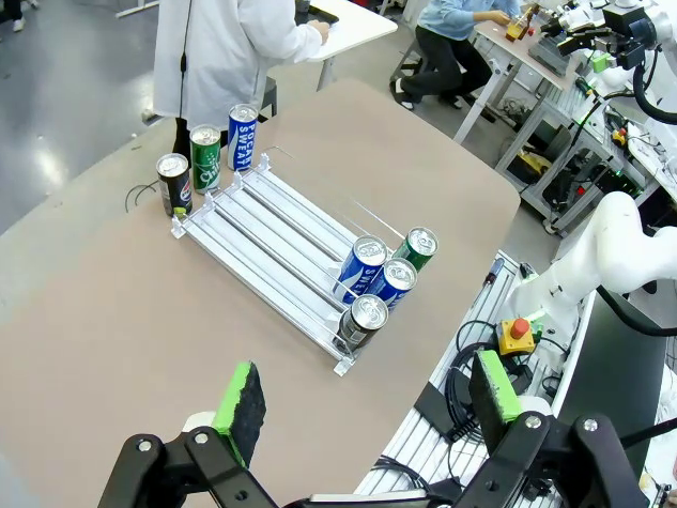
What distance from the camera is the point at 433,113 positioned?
8.606 ft

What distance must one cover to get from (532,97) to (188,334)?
3896 millimetres

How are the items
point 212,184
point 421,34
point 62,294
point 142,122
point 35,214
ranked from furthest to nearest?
1. point 421,34
2. point 142,122
3. point 35,214
4. point 212,184
5. point 62,294

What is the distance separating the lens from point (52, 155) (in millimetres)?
1682

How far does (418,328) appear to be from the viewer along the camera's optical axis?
66.8 cm

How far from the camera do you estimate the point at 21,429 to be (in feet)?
1.30

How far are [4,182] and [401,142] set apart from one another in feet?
6.75

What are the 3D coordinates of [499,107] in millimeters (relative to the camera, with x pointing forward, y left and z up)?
(2950, -1378, 1253)

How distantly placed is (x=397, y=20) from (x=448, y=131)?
1.78m

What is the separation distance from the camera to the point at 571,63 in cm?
181.0

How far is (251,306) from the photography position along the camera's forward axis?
0.61 meters

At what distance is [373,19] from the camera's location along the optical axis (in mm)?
1348

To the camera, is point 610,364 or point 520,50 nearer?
point 610,364

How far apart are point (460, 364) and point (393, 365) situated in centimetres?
26.7

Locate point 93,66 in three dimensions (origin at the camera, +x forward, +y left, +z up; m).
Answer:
(2.134, 1.738, 1.339)

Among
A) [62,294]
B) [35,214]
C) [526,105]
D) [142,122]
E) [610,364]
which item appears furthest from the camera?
[526,105]

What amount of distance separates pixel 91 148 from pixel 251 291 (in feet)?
5.88

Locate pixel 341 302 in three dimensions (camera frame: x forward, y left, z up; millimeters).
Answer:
(646, -5, -81)

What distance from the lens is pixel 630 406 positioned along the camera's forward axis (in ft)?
2.47

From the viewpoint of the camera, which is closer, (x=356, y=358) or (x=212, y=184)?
(x=356, y=358)

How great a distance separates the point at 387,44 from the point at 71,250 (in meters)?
2.96

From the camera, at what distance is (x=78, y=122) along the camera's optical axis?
184.5 cm
